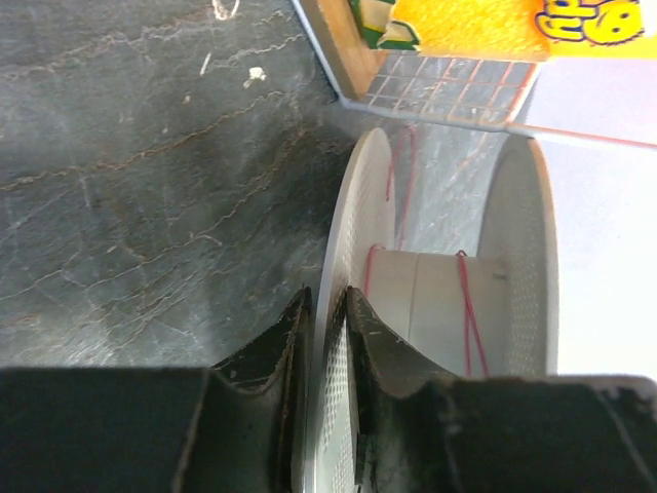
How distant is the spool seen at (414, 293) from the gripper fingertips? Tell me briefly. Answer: The gap from the gripper tips to the spool seen at (414, 293) is around 5.5 cm.
